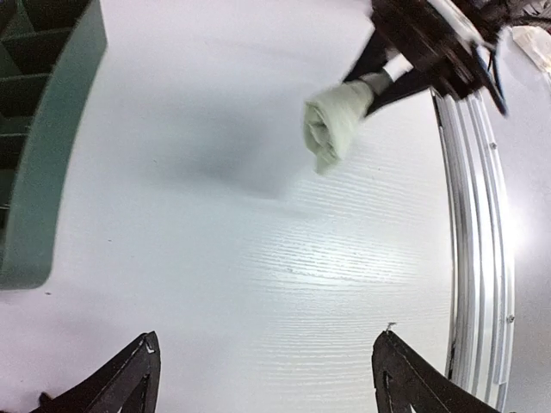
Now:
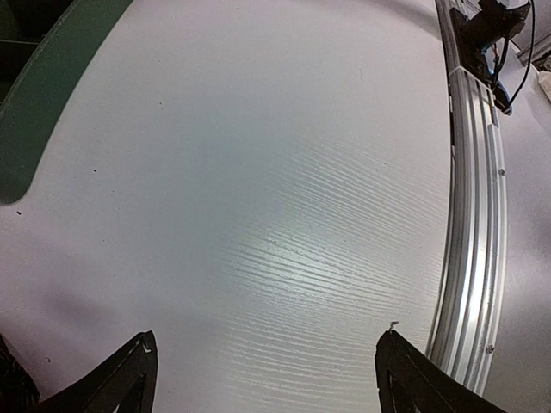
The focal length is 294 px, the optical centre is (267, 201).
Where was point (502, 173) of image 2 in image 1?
[493, 146]
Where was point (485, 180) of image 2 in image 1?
[478, 158]
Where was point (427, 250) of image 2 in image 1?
[434, 242]
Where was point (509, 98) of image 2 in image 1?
[486, 67]
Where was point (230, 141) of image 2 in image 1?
[229, 184]
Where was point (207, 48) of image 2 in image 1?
[185, 94]
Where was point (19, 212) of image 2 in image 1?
[48, 293]
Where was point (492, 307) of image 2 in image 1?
[506, 279]
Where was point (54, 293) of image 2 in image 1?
[100, 360]
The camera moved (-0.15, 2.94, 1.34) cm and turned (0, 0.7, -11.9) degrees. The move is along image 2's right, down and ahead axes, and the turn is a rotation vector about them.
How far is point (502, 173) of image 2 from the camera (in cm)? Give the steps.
Match in image 1: (493, 146)
Lens distortion: too large to triangulate
Estimated depth ~ 32.7 cm
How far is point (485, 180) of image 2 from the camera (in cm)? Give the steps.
Match in image 1: (478, 158)
Lens distortion: too large to triangulate
Estimated depth ~ 31.7 cm
